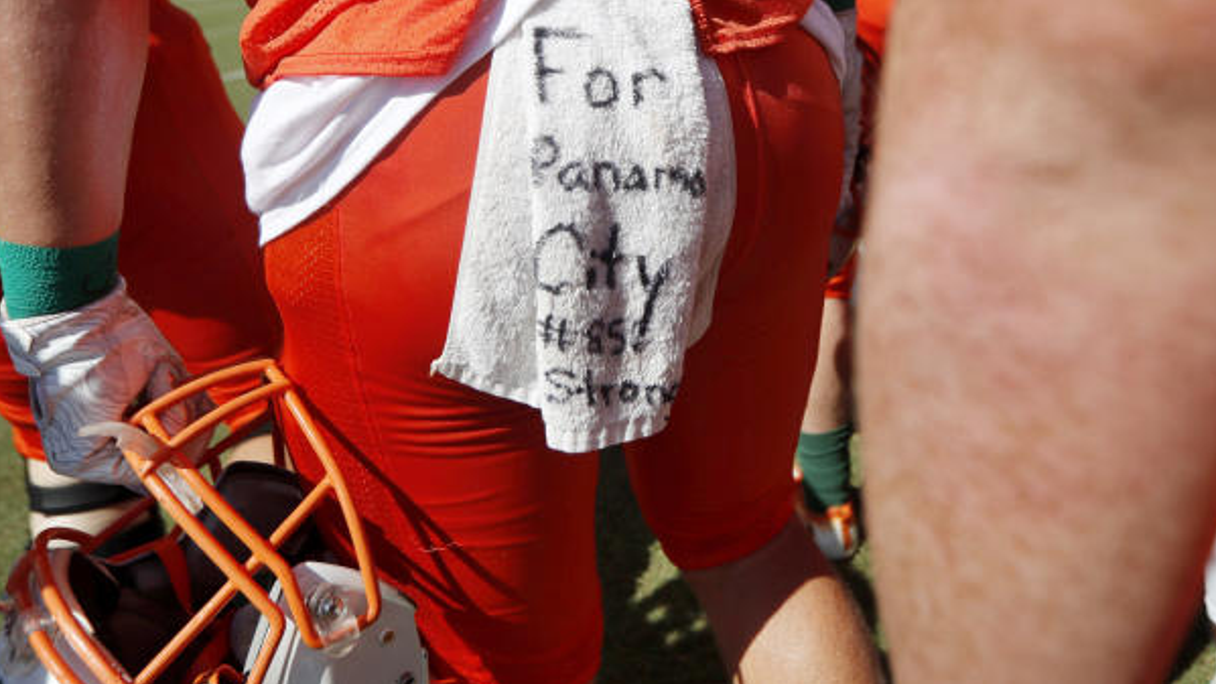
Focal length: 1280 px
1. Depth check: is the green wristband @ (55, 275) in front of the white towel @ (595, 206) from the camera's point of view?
No.
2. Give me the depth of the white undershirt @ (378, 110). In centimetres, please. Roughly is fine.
Roughly 67 centimetres.
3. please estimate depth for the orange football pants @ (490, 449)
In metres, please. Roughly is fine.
0.73 metres, roughly.
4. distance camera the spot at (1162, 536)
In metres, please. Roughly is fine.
Close to 0.36 metres.
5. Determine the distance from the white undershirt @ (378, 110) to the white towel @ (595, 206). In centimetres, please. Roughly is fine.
Estimated: 12 centimetres.
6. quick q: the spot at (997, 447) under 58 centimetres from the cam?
Yes.
